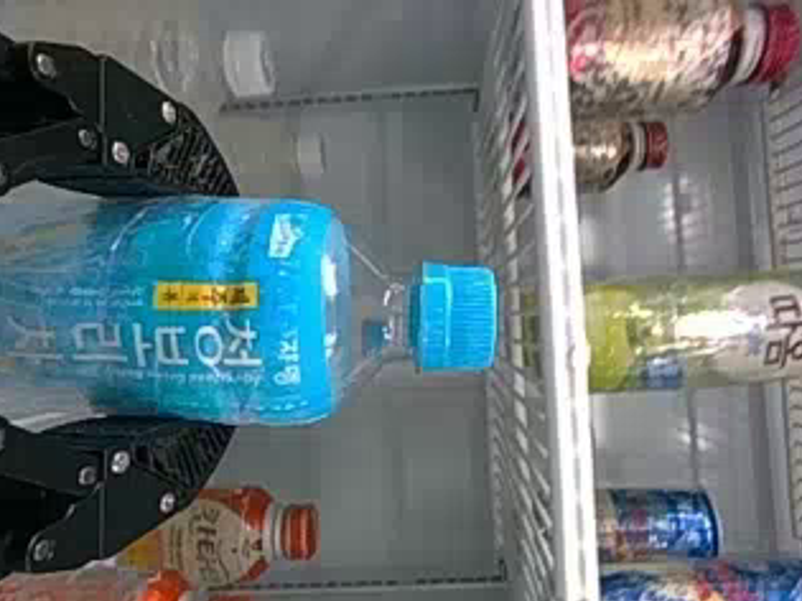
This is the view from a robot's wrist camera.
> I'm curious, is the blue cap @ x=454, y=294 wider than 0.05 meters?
no
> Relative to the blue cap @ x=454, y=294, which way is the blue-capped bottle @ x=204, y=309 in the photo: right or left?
left
